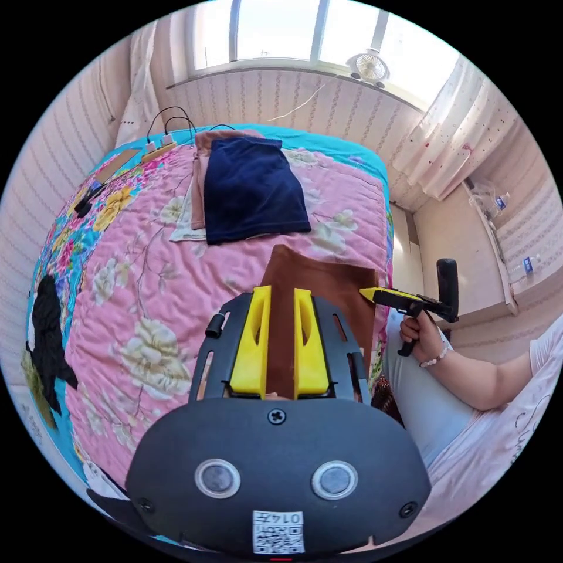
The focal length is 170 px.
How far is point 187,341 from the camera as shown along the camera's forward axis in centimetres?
28.6

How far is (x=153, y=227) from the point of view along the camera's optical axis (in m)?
0.35

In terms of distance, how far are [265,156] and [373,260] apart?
413mm

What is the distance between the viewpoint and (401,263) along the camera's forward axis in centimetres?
115.1

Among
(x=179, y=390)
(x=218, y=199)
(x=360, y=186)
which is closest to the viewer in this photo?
(x=179, y=390)

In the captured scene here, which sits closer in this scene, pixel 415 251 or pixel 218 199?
pixel 218 199

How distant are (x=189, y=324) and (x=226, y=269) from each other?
0.14 metres

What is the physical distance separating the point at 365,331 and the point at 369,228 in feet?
0.91

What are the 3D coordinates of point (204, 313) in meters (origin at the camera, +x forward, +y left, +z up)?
(0.301, 0.152, -0.051)

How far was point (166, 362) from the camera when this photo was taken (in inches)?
10.70

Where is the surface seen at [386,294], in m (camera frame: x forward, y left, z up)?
(0.282, -0.201, -0.013)

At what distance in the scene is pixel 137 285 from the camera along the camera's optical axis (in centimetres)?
30.4

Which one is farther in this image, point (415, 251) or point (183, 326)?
point (415, 251)

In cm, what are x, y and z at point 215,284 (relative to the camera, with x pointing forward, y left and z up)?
(32.1, 13.7, 0.6)

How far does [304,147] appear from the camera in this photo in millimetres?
525

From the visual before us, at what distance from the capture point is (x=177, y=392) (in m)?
0.25

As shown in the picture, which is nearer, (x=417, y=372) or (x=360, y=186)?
(x=417, y=372)

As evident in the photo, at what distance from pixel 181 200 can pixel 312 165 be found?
444 mm

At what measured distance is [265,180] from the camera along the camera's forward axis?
1.197ft

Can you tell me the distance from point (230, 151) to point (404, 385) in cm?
77.5

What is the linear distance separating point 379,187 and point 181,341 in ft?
2.46

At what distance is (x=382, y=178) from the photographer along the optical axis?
1.694 feet

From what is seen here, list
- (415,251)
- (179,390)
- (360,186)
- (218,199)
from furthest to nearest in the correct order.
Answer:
(415,251)
(360,186)
(218,199)
(179,390)
